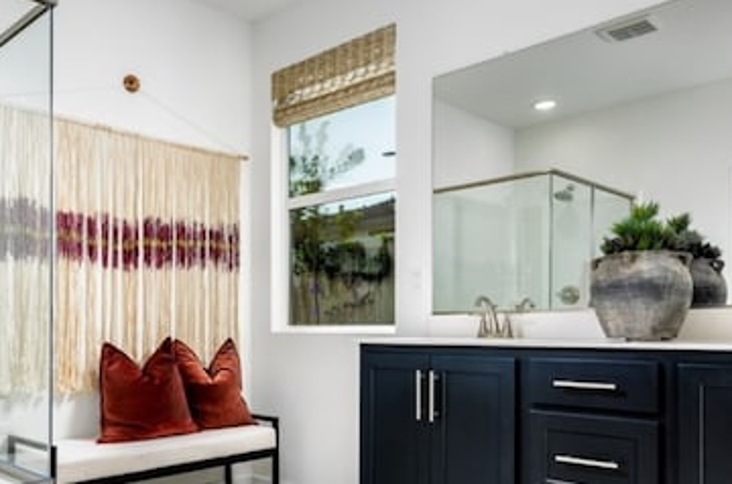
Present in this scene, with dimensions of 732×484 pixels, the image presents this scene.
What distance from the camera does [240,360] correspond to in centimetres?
406

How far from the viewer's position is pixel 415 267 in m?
3.44

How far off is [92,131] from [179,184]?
585mm

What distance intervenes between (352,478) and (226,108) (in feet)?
7.55

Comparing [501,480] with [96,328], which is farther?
[96,328]

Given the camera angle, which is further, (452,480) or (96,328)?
(96,328)

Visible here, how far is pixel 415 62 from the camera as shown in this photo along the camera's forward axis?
3.51m

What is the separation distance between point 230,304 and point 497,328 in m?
1.67

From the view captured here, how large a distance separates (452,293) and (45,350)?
6.01 feet

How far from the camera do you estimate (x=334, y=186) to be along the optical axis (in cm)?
400

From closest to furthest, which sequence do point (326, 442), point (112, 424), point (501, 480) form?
point (501, 480), point (112, 424), point (326, 442)

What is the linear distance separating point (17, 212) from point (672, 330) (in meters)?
2.40

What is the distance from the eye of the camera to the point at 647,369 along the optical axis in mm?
2264

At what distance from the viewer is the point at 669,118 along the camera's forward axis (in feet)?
9.07

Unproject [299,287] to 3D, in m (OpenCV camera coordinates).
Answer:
(-0.41, 0.28, 4.09)

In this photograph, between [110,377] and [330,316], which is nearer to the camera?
[110,377]

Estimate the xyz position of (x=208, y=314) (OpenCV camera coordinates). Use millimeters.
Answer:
(-922, 421, 3862)

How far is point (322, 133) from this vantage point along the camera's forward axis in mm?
4081

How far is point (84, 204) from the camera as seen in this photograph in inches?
130

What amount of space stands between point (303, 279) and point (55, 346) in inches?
59.1

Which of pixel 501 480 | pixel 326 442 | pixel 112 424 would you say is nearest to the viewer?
pixel 501 480

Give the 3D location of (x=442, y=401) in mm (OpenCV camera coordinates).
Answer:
(291, 630, 2700)

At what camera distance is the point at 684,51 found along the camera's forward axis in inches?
108
